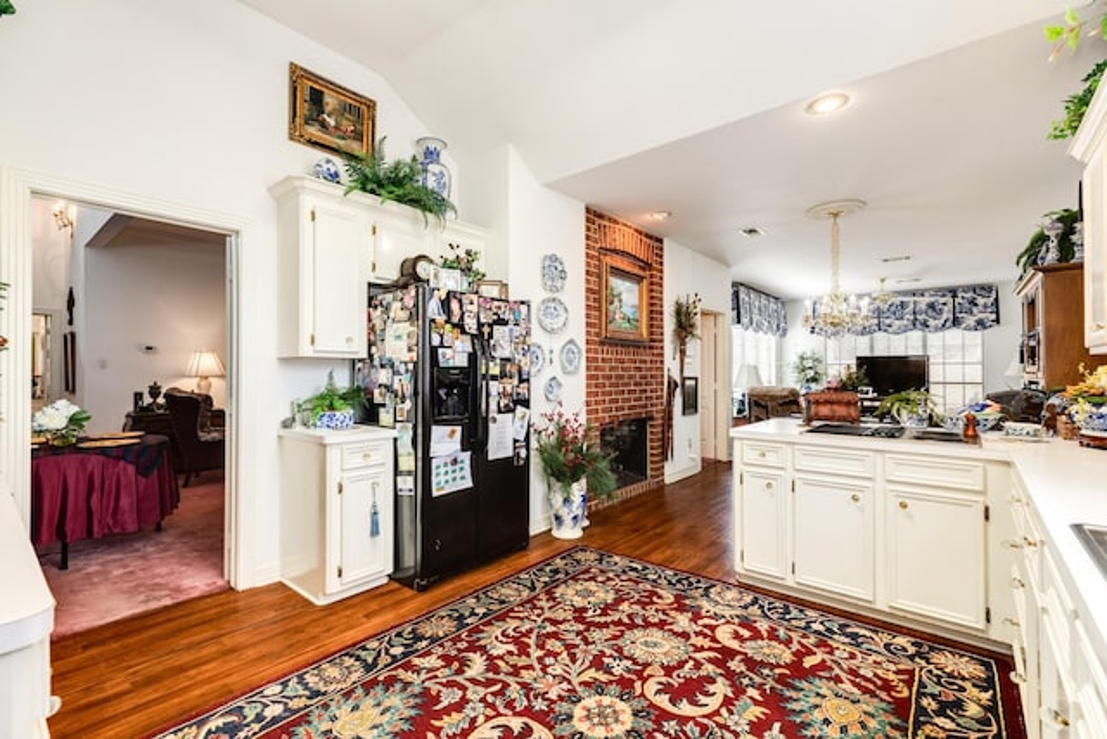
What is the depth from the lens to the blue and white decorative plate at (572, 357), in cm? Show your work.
Edges: (570, 338), (570, 375)
Physical span parallel to the image plane ≈ 29.7 cm
Span in the image = 375 - 338 = 37 px
Focal length ≈ 520 px
Distance = focal length * physical span / span in the image = 520 * 29.7 / 37 = 417.4 cm
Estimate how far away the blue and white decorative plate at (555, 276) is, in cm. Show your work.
Edges: (554, 253), (554, 294)
Physical span parallel to the image plane ≈ 32.0 cm
Span in the image = 294 - 253 = 41 px
Distance = focal length * physical span / span in the image = 520 * 32.0 / 41 = 405.9 cm
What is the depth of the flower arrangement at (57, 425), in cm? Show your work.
Edges: (31, 421), (89, 420)
Physical span parallel to the image plane ≈ 35.5 cm
Span in the image = sqrt((89 - 31)^2 + (421 - 420)^2) = 58 px
Distance = focal length * physical span / span in the image = 520 * 35.5 / 58 = 318.3 cm
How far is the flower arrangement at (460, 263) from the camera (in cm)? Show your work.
Edges: (442, 255), (486, 276)
Physical span parallel to the image plane ≈ 33.5 cm
Span in the image = sqrt((486 - 442)^2 + (276 - 255)^2) = 49 px
Distance = focal length * physical span / span in the image = 520 * 33.5 / 49 = 355.5 cm
